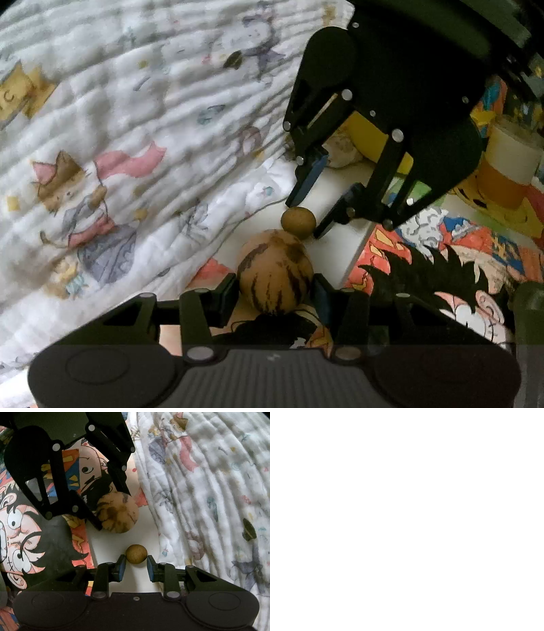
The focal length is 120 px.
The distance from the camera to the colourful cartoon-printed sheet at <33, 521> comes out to 12.3 centimetres.
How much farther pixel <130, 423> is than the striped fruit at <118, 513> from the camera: 3.8 centimetres.
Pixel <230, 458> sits 7.0 centimetres from the camera.
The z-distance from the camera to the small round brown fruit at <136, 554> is 14.6 centimetres.
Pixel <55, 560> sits 12.8 centimetres from the camera.
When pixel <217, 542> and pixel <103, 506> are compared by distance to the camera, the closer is pixel <217, 542>.
